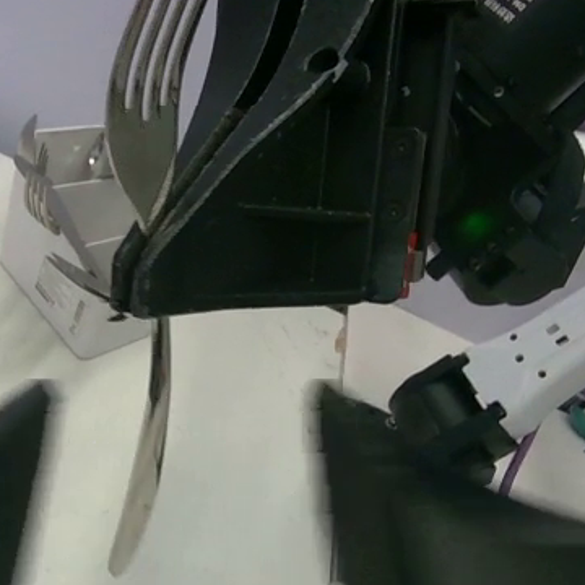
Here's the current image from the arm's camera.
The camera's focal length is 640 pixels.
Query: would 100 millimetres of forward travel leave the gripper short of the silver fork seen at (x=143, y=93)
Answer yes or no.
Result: No
